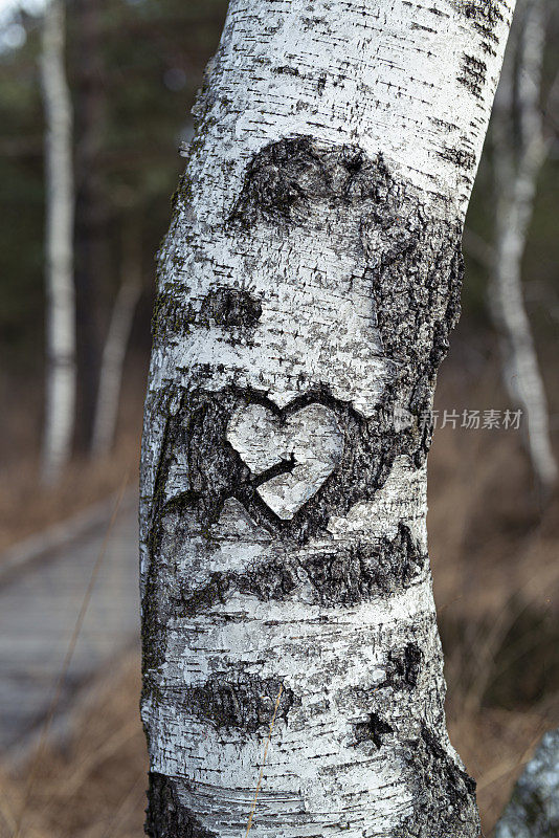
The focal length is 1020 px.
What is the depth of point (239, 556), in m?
0.878
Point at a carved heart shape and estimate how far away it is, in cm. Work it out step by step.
Location: (290, 449)
Endpoints: (239, 411), (323, 481)
Apparent span = √((323 - 239)² + (481 - 411)²) = 109 px
Real span ≈ 9.5 cm
Depth = focal length × real span / apparent span = 1020 × 9.5 / 109 = 88.9 cm
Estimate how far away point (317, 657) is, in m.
0.875
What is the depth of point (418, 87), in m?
0.876
